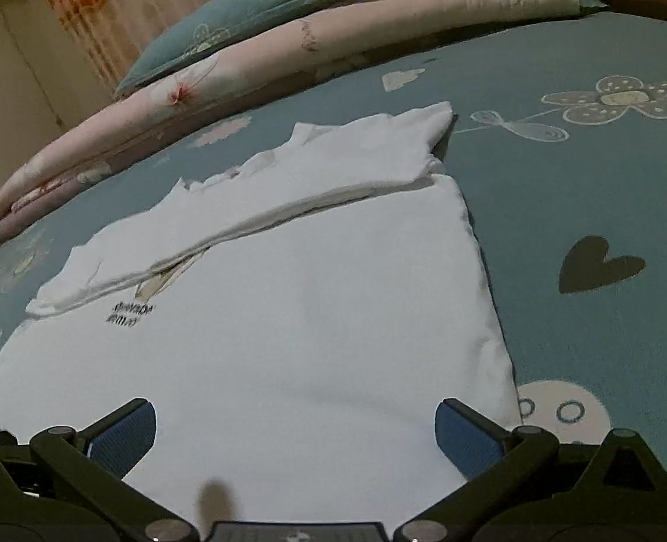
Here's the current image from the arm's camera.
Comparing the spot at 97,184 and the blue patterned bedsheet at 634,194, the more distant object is the spot at 97,184.
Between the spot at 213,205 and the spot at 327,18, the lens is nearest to the spot at 213,205.
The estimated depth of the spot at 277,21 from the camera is 860 mm.
